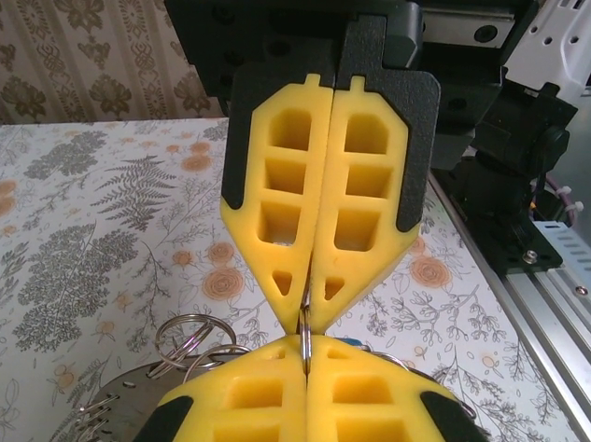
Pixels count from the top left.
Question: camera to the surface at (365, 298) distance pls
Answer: I'd say 335 mm.

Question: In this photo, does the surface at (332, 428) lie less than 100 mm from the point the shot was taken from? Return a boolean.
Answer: True

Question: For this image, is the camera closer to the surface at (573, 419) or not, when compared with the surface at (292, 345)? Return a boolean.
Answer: False

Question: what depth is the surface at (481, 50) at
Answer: 110 mm or so.

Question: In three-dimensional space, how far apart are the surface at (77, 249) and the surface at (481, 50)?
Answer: 402 mm or so.

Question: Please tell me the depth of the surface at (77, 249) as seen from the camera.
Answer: That's 381 mm.

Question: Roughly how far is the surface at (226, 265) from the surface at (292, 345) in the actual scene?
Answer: Roughly 291 mm in a straight line.

